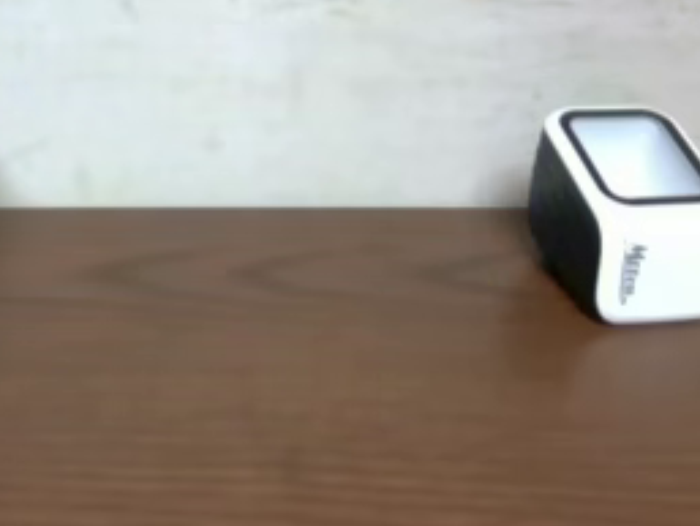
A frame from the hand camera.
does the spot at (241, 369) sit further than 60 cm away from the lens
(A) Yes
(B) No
B

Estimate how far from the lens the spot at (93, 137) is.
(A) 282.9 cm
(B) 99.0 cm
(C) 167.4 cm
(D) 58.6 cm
D

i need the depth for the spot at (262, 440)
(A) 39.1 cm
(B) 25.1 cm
A

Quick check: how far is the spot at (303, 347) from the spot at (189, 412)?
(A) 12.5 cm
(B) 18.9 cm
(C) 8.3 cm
C

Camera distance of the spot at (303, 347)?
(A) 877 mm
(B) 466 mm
B

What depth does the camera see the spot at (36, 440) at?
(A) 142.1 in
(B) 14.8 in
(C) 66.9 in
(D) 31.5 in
B

